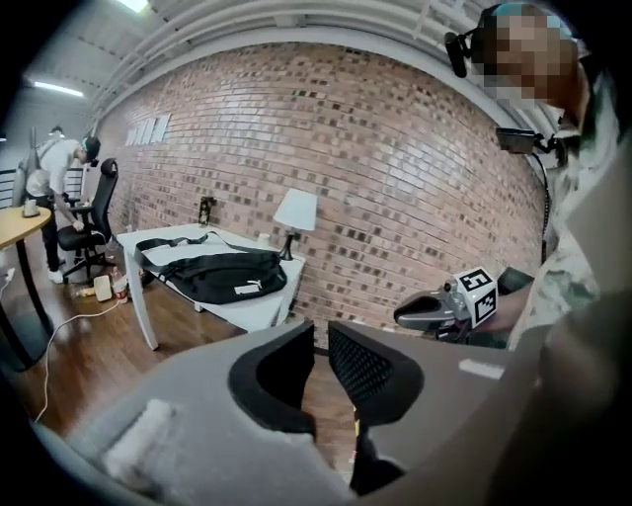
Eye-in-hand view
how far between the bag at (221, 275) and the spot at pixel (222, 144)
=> 96.4 centimetres
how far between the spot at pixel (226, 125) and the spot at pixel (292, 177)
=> 66.2 centimetres
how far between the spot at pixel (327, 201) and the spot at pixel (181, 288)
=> 77.0 centimetres
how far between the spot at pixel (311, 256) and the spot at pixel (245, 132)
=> 92.3 centimetres
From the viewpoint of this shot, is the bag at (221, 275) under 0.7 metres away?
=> Yes
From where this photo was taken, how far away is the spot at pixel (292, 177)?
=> 81.3 centimetres
